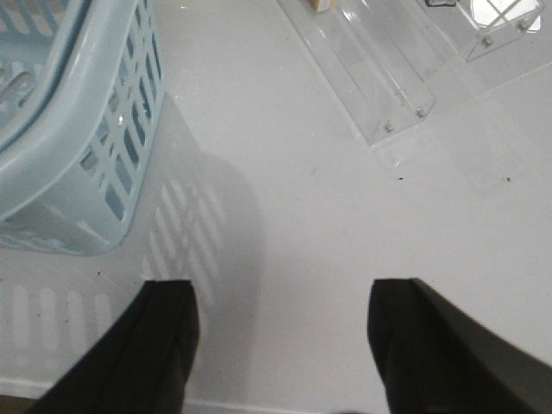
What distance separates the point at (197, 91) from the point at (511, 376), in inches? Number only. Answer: 13.3
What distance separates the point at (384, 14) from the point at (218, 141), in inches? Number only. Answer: 8.2
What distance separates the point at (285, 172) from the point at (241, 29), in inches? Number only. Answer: 5.9
